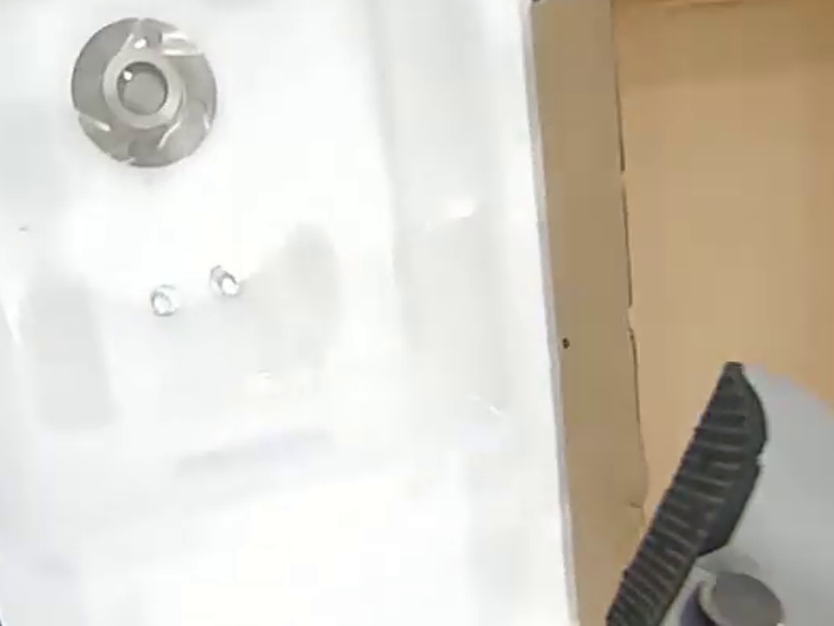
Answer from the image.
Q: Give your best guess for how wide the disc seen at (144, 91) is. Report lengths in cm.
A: My estimate is 5.5 cm.
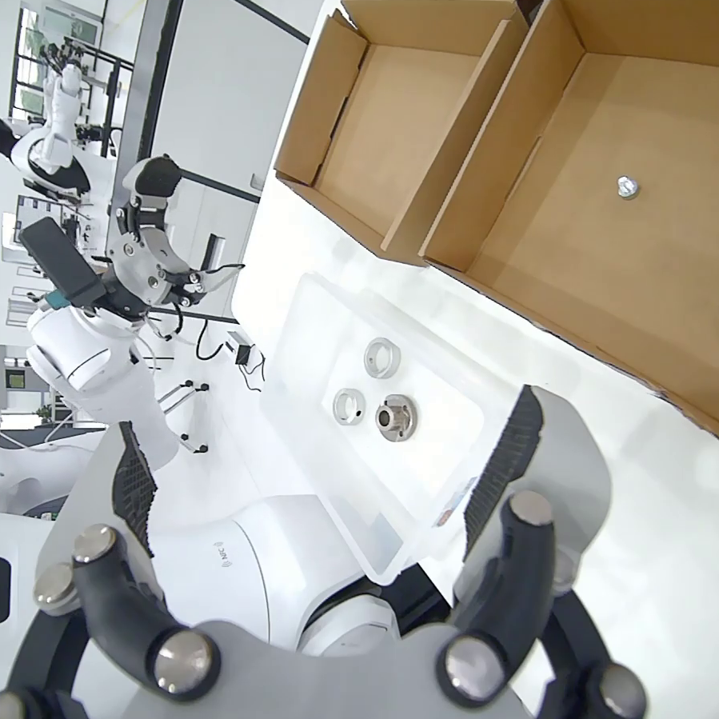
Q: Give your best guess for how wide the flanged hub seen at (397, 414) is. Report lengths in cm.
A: My estimate is 4.7 cm.
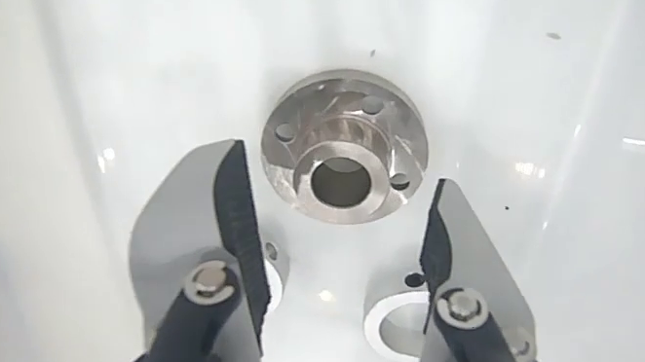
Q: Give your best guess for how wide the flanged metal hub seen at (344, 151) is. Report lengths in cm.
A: My estimate is 5.4 cm.
